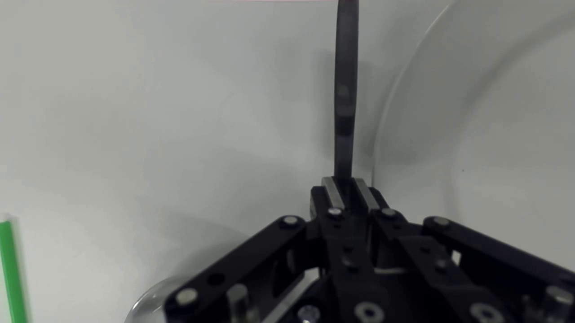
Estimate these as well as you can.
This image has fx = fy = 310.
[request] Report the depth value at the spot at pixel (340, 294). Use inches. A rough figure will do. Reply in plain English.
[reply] From where the picture was taken, the spot at pixel (340, 294) is about 3 inches away.
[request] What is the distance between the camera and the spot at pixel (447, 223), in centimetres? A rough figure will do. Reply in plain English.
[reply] In this image, the depth of the spot at pixel (447, 223) is roughly 12 centimetres.
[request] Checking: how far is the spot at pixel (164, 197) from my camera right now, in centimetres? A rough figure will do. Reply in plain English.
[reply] The estimated depth of the spot at pixel (164, 197) from the camera is 22 centimetres.
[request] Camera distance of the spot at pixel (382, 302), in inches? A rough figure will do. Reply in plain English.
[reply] From the lens, the spot at pixel (382, 302) is about 3 inches away.
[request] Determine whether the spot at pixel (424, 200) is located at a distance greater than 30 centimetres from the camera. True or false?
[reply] False.
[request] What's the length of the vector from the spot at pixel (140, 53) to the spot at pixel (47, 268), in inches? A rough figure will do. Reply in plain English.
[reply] Measured in 3D, the distance from the spot at pixel (140, 53) to the spot at pixel (47, 268) is 7 inches.
